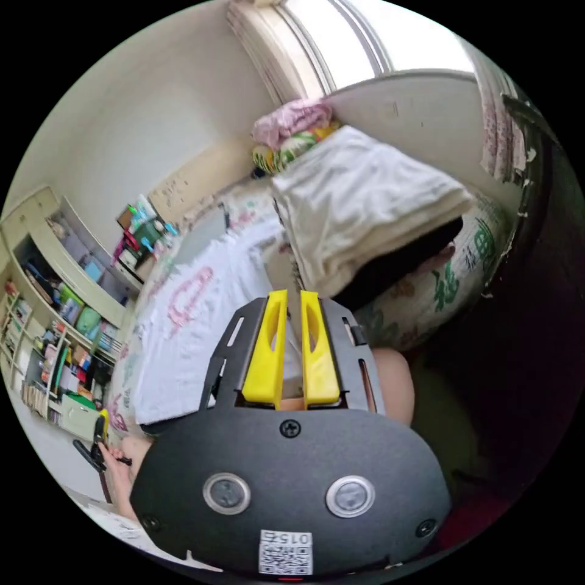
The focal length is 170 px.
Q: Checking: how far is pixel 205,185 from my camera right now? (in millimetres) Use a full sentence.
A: The estimated depth of pixel 205,185 from the camera is 2929 millimetres.
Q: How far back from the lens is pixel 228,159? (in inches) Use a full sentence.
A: Measured from the camera, pixel 228,159 is 107.4 inches away.
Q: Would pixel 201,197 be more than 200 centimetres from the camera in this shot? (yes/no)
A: yes
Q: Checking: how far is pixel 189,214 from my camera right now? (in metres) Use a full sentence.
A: The camera sees pixel 189,214 at a depth of 2.789 metres.
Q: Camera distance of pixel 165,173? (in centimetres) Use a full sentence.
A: Pixel 165,173 is at a depth of 246.6 centimetres.
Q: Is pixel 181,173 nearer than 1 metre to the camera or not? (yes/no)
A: no
